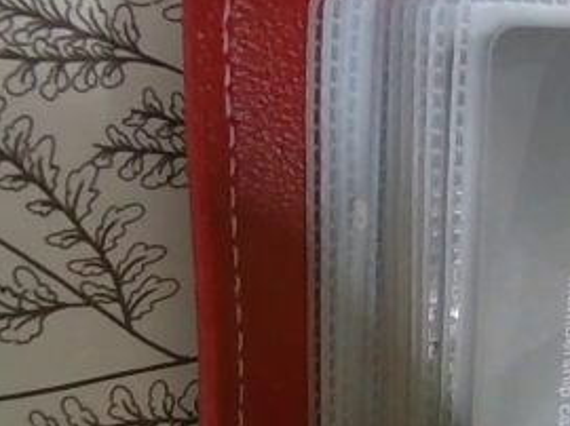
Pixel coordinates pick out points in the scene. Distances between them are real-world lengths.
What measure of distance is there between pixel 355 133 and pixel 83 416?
40mm

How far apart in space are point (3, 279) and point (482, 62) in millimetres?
51

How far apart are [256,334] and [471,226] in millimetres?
25

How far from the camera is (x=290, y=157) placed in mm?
86

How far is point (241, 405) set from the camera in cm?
9.0

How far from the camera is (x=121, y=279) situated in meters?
0.089

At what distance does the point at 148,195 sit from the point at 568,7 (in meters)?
0.048

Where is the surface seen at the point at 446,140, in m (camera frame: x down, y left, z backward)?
(-0.007, -0.016, -0.081)

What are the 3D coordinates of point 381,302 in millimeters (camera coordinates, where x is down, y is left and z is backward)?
(10, -11, -90)

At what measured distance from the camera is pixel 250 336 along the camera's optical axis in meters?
0.089

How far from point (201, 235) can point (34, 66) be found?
0.88 inches

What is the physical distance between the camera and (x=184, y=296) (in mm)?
92

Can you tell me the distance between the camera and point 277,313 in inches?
3.50

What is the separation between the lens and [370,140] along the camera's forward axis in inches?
3.36

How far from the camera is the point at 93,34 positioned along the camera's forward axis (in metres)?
0.085

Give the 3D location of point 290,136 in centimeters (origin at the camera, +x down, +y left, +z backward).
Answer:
(-0.8, -0.1, -8.5)

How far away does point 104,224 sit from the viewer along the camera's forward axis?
0.288ft
